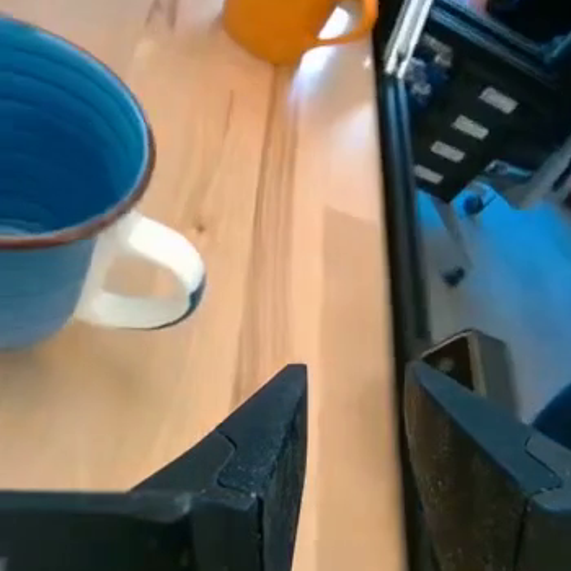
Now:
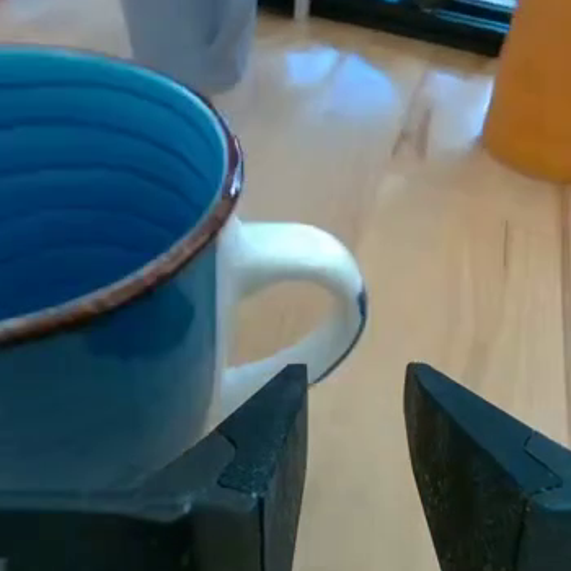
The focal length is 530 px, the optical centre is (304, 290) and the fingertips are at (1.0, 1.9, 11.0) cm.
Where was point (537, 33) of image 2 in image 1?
out of view
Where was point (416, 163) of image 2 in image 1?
[167, 31]
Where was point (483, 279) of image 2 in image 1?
[210, 133]
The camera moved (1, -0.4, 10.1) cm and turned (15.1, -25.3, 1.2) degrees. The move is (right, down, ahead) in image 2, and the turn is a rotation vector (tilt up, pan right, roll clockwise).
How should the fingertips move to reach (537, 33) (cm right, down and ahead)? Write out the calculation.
Match in image 1: out of view, so can't triangulate
Depth: about 26.4 cm
Right of the camera: about 11.7 cm
Down from the camera: about -13.0 cm
Offset = (right, down, depth) - fingertips = (11.7, -13.0, 26.4) - (1.0, 1.9, 11.0) = (10.7, -14.9, 15.4) cm
If I closed now, would that point be between the fingertips? no
